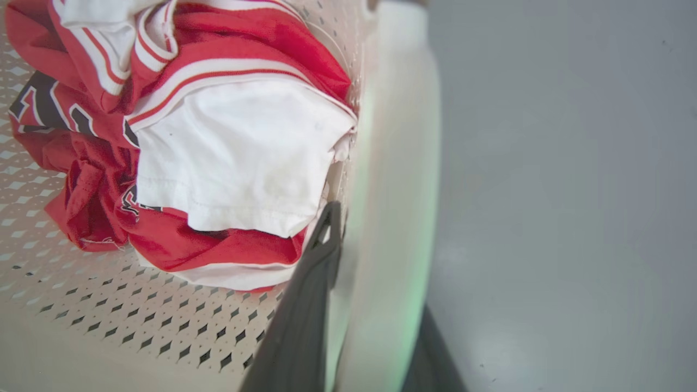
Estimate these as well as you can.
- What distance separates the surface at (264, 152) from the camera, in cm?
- The depth of the surface at (264, 152) is 16.7 cm.
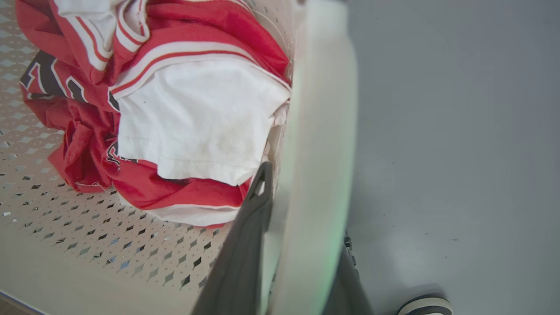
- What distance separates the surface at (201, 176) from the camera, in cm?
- The depth of the surface at (201, 176) is 17.3 cm.
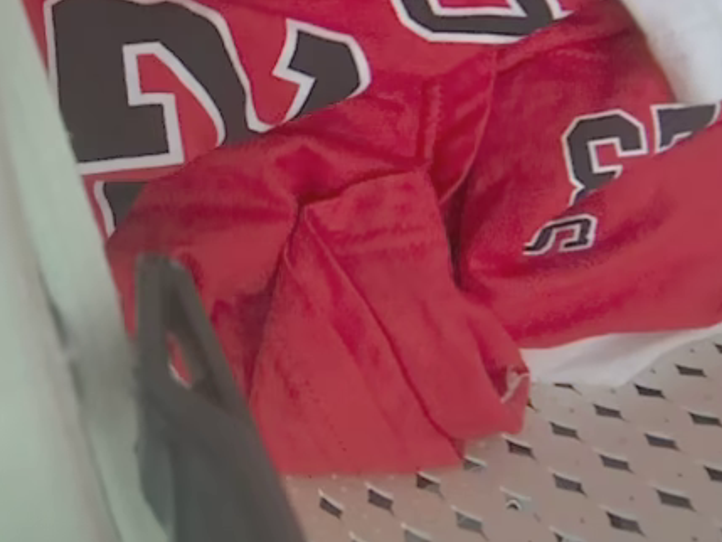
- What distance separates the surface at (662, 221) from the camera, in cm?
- The depth of the surface at (662, 221) is 27.5 cm.
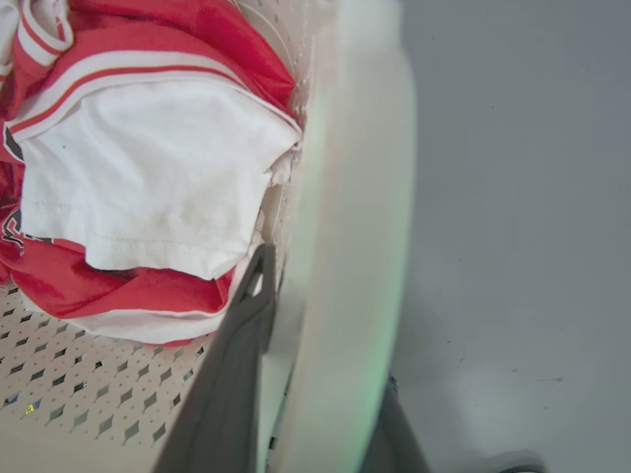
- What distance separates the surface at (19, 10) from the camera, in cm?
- The depth of the surface at (19, 10) is 13.4 cm.
